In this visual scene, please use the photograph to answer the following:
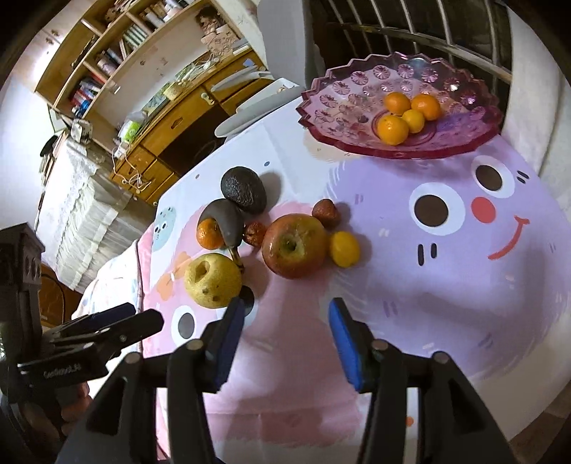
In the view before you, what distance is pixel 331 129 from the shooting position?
0.808 ft

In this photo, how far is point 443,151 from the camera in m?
0.137

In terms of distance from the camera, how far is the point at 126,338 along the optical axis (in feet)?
0.359

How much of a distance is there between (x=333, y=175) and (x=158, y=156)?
1.246 m

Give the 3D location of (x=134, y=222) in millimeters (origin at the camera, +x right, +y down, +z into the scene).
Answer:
(-1063, -166, 1261)

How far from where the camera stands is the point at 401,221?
207 mm

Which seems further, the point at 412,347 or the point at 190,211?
the point at 190,211

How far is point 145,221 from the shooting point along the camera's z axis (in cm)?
132.5

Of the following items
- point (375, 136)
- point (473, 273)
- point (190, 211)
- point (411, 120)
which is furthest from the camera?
point (190, 211)

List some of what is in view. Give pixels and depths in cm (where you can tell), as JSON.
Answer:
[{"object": "kumquat", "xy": [343, 249], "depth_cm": 20.0}, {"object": "red apple", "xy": [294, 245], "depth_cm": 20.1}, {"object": "yellow pear", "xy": [212, 280], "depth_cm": 22.5}, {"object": "pink glass dish", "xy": [343, 93]}, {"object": "avocado", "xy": [243, 190], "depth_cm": 27.9}]

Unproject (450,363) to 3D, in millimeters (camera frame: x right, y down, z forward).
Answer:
(65, 47, 59)

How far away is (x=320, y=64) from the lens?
1.549 ft

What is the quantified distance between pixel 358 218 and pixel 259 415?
0.252 m

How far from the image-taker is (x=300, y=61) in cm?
43.2

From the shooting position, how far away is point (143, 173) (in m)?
1.104

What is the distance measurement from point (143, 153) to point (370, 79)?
49.51 inches

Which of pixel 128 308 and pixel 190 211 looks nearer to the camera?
pixel 128 308

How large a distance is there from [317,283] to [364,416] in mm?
148
